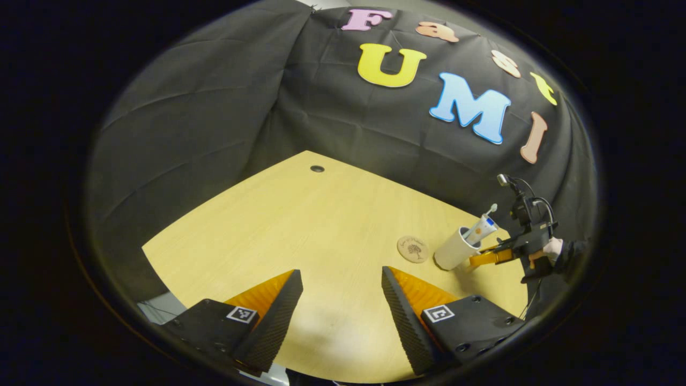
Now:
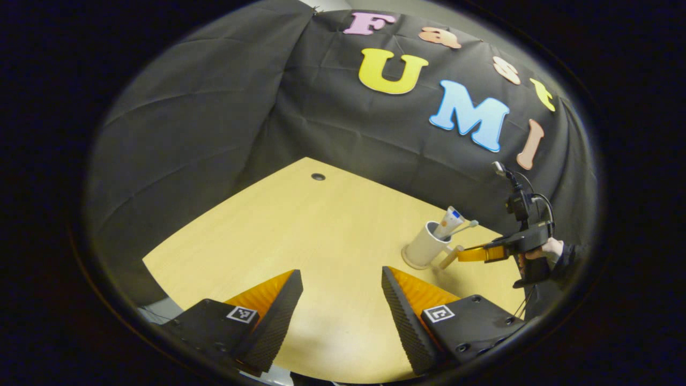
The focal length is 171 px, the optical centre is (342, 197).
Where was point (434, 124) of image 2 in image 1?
[434, 116]
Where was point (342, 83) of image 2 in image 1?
[342, 78]
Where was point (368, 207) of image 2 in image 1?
[365, 199]
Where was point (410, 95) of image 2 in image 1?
[410, 87]
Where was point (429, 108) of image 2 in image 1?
[429, 100]
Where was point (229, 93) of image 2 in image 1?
[230, 90]
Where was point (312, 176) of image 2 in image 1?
[311, 168]
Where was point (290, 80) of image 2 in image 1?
[291, 76]
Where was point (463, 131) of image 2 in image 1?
[464, 122]
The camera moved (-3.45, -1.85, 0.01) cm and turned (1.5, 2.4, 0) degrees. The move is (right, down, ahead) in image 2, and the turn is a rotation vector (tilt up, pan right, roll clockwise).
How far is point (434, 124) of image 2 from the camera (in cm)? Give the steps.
Same point in image 1: (434, 116)
Lens distortion: too large to triangulate
Depth by eye ≈ 70.3 cm
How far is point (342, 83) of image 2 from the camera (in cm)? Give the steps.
Same point in image 1: (342, 78)
Lens distortion: too large to triangulate
Depth by eye ≈ 74.9 cm
